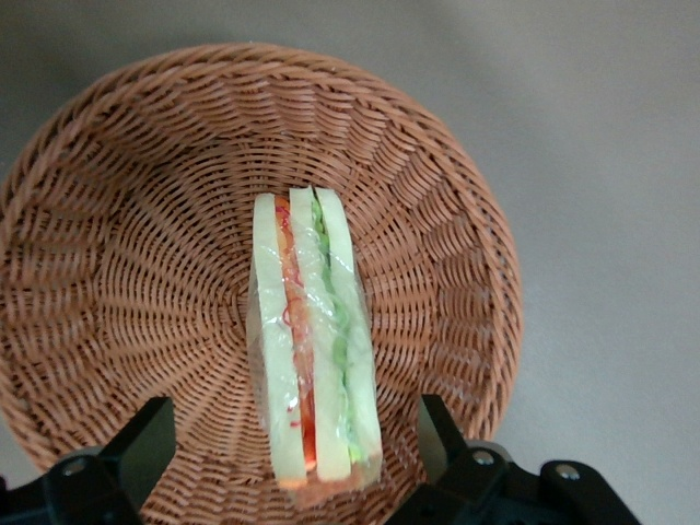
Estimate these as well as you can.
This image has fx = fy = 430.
Compare the sandwich at (311, 361) with pixel (324, 240): which one is closer to the camera? Use a full sentence.
Checking the sandwich at (311, 361) against pixel (324, 240), the one with less depth is the sandwich at (311, 361).
Which is closest to the camera between pixel (566, 257) and pixel (445, 508)? Use a full sentence.
Comparing pixel (566, 257) with pixel (445, 508), the nearer to the camera is pixel (445, 508).
Which is closest to the camera between pixel (118, 508) and pixel (142, 22)? Use a full sentence.
Of pixel (118, 508) and pixel (142, 22), the lower depth value goes to pixel (118, 508).
How far off is pixel (537, 116) from whoever took this picture? Tell me briefly.
Pixel (537, 116) appears at a camera distance of 0.272 metres.
